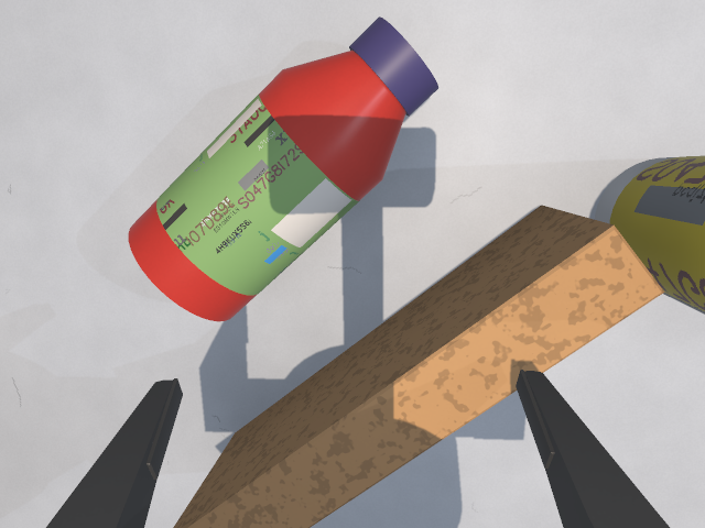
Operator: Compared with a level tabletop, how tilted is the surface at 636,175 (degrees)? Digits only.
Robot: 89
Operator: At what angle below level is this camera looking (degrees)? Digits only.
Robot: 78
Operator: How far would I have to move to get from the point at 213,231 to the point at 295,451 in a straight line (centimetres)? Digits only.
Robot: 7.2
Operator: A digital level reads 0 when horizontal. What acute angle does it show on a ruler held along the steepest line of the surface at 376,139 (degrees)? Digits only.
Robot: 51
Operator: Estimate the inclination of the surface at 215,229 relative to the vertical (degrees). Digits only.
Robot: 88
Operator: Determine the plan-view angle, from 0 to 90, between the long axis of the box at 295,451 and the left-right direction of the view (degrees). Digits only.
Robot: 39
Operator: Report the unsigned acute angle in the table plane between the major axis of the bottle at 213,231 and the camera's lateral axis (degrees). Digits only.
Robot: 43
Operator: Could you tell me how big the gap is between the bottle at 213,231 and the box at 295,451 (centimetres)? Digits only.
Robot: 4.1
